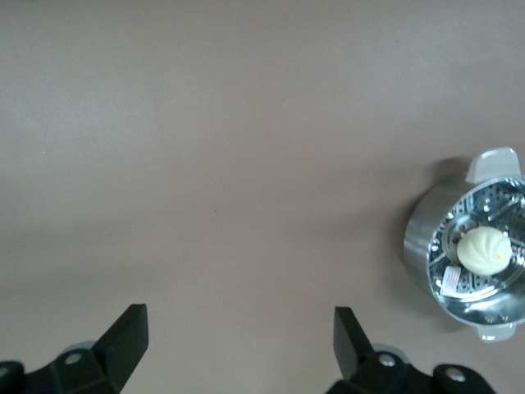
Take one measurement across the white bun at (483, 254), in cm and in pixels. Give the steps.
Real span ≈ 7.9 cm
Edges: (483, 226), (483, 275)
Span in the image = 275 - 226 = 49 px
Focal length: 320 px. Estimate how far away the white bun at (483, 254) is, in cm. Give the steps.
Distance = focal length × real span / span in the image = 320 × 7.9 / 49 = 51.6 cm
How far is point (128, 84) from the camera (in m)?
0.467
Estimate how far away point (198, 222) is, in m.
0.516
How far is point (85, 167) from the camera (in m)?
0.489
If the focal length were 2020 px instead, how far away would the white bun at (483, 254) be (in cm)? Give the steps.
Distance = focal length × real span / span in the image = 2020 × 7.9 / 49 = 325.7 cm
